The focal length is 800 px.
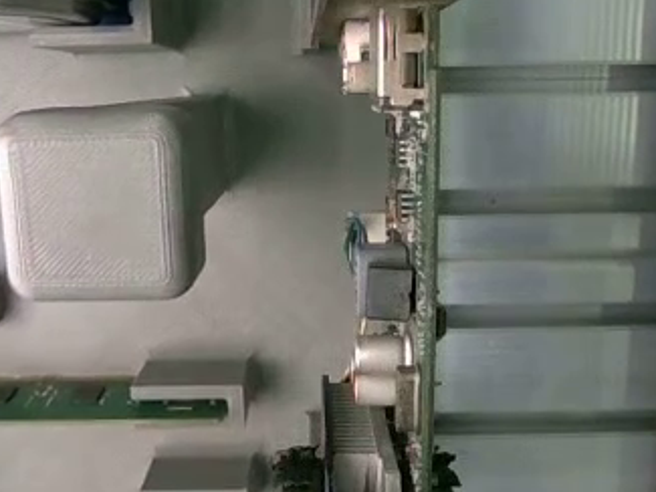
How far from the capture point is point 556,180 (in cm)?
26.3

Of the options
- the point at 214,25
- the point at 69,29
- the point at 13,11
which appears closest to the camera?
the point at 13,11

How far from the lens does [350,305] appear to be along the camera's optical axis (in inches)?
10.55

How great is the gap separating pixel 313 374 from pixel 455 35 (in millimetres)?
121

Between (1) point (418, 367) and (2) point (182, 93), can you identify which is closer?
(1) point (418, 367)

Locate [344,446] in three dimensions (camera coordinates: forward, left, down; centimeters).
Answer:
(13.3, -0.3, 3.4)

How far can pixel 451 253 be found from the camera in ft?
0.881

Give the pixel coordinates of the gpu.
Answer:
(420,242)

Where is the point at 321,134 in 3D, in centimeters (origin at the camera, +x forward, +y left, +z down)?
(25.6, 0.2, -3.6)

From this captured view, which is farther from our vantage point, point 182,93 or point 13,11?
point 182,93

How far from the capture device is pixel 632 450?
11.12 inches

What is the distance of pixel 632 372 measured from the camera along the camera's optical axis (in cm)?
27.7

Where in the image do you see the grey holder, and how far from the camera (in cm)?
(263, 263), 26.4 cm

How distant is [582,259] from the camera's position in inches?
10.57

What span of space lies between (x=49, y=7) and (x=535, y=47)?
0.149 m

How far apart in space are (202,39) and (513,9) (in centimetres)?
9.8

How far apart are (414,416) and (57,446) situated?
0.190 m

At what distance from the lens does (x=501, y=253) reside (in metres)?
0.268

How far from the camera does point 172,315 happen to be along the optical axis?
267 mm
